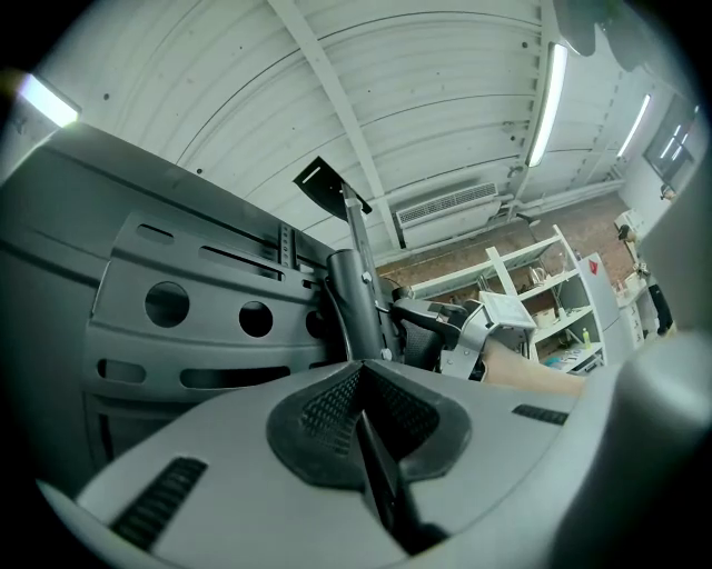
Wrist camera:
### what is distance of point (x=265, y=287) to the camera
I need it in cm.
Its depth is about 14.5 centimeters.

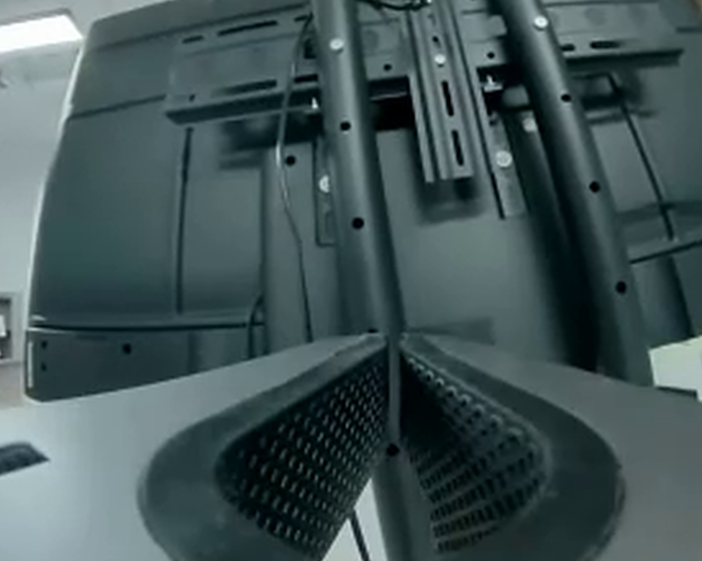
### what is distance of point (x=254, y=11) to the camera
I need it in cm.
Its depth is about 52.5 centimeters.

